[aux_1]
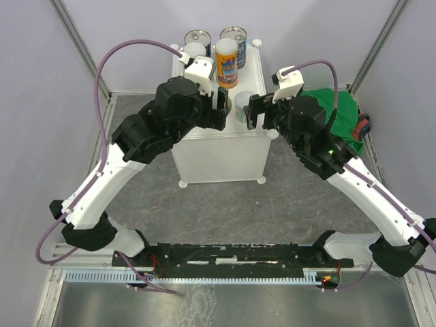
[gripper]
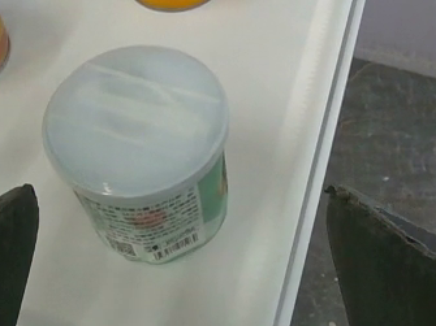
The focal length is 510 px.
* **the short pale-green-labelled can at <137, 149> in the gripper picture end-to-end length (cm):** 8.8
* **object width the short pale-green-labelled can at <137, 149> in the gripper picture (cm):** 6.2
